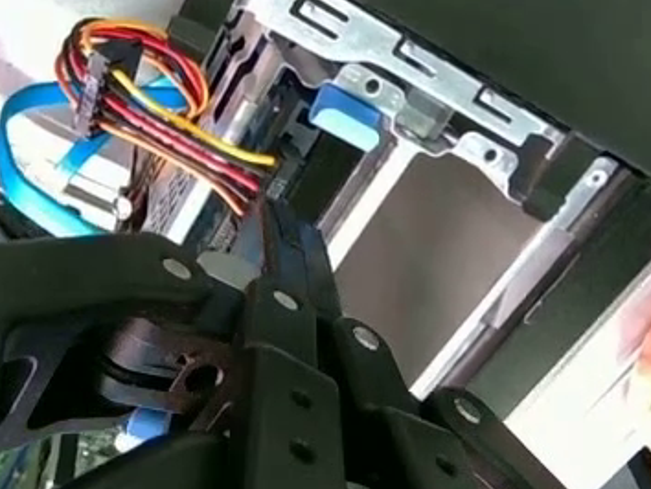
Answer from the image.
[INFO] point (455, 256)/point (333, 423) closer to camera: point (333, 423)
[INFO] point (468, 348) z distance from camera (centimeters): 20
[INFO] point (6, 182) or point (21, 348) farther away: point (6, 182)
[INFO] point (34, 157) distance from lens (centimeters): 27
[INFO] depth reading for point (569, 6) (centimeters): 16
